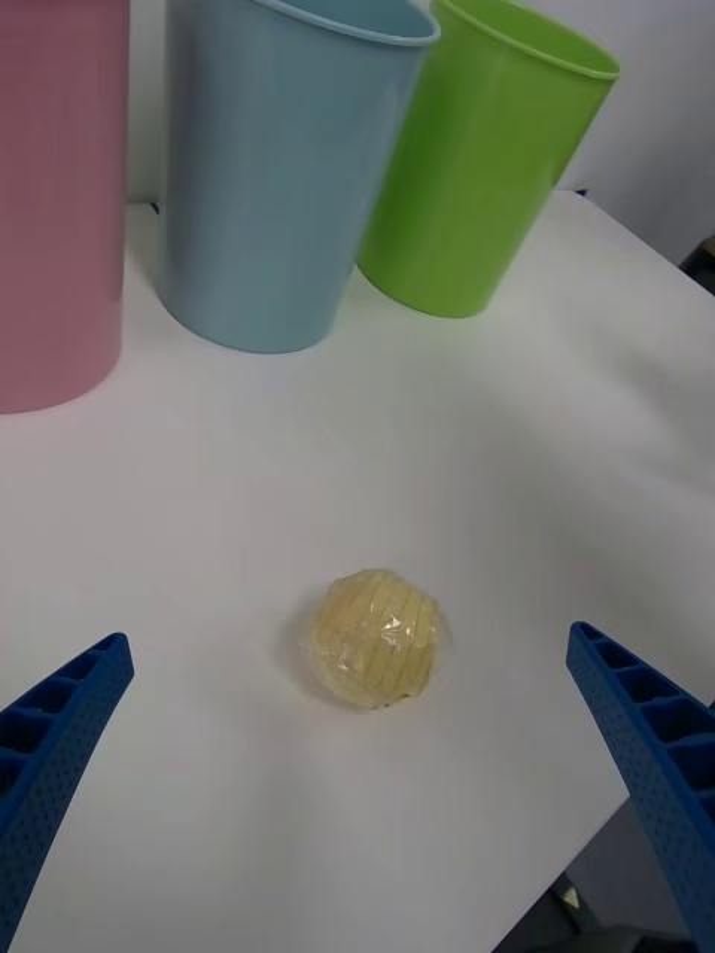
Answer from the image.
Let's figure out how wide the trash at [379, 636] is. Tell me briefly.
6.6cm wide.

